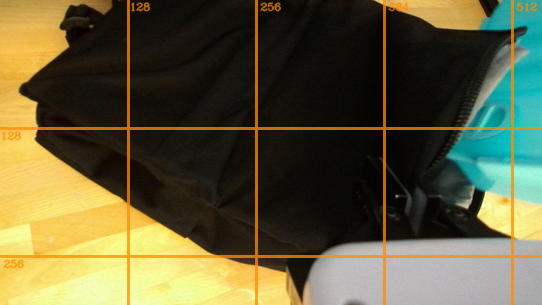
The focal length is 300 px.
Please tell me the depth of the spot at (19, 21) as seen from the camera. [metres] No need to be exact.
0.30 m.
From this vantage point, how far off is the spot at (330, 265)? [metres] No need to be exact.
0.08 m.
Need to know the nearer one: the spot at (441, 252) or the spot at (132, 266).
The spot at (441, 252).
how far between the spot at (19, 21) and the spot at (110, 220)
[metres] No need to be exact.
0.23 m.
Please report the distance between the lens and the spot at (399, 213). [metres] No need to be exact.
0.12 m.
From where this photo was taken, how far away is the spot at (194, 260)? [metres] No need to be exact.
0.29 m.
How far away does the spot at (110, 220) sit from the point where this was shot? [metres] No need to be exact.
0.28 m.
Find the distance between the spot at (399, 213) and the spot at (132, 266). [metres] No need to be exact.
0.25 m.
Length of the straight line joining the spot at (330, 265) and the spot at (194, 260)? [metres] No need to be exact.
0.25 m.
